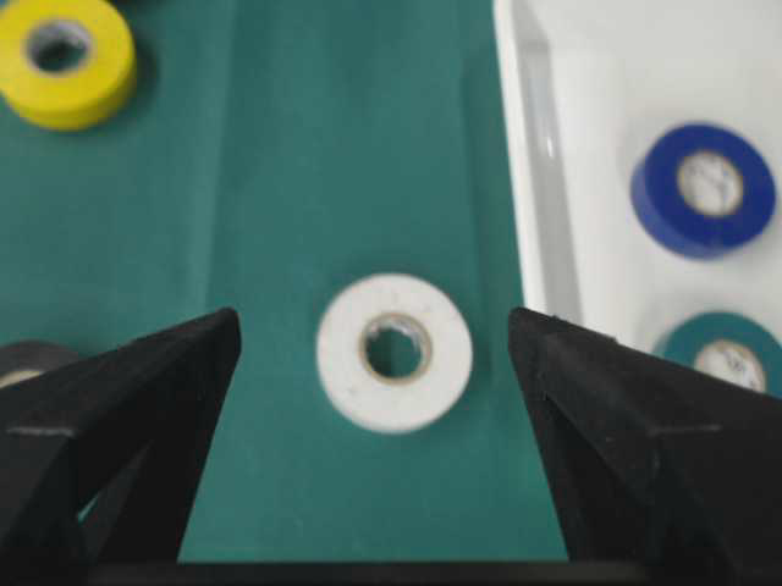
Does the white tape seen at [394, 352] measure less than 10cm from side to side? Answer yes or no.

yes

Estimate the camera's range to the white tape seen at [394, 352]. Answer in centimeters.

39.6cm

